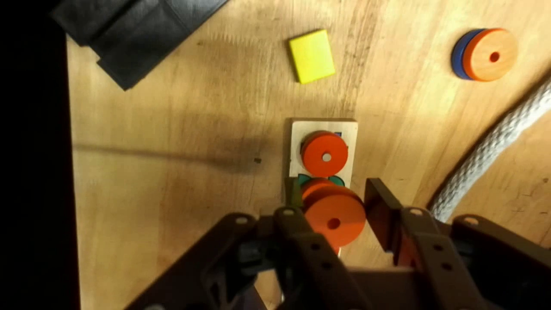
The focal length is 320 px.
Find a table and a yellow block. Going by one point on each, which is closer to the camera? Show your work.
Table: pixel (171, 240), depth ≈ 29.3 cm
Yellow block: pixel (311, 56), depth ≈ 22.9 cm
Depths: 22.9 < 29.3
Closer: yellow block
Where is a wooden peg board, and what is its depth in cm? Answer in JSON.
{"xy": [297, 129], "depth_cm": 24.6}
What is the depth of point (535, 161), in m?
0.284
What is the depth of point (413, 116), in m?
0.261
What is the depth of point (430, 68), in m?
0.247
